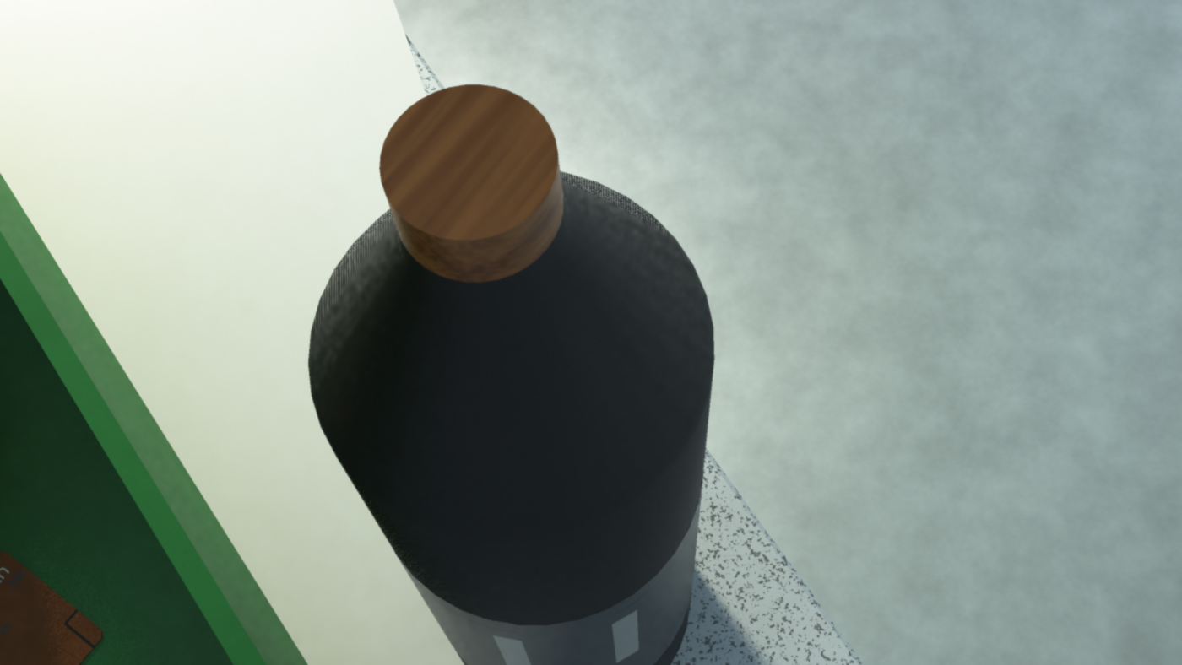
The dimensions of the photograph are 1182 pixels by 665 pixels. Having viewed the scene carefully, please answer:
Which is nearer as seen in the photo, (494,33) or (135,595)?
(135,595)

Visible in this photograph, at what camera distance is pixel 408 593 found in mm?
532

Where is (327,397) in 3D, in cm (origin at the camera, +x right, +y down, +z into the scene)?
(-5.5, 1.3, 30.6)

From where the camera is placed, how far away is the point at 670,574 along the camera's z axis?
392mm

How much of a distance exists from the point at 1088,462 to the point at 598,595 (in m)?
1.184

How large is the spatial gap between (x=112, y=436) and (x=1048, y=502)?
115.3 cm

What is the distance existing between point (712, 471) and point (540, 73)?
114.8 centimetres

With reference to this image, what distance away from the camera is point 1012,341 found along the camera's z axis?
148.7 cm

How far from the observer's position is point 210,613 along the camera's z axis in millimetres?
410

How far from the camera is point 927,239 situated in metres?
1.537

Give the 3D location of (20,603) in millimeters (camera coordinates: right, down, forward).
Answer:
(-207, 99, 533)

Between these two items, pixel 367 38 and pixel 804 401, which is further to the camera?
pixel 804 401

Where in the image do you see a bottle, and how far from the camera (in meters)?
(520, 391), 0.274 meters

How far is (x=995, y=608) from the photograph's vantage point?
1.379 metres

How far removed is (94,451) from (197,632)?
84mm

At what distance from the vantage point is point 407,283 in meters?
0.267

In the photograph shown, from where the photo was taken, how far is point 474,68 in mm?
1644

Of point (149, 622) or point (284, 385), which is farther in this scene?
point (284, 385)
